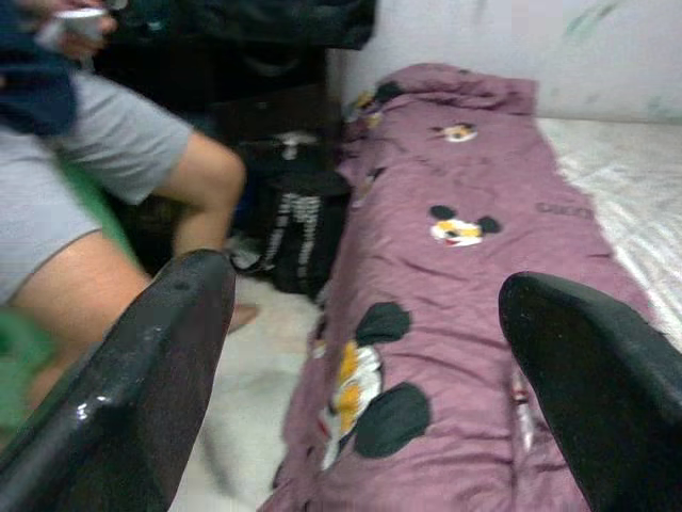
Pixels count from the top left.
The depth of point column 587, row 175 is 102.0cm.
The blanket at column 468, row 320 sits 58.5cm from the camera.
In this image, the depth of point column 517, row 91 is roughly 123.4cm.
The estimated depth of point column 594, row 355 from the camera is 7.0cm.
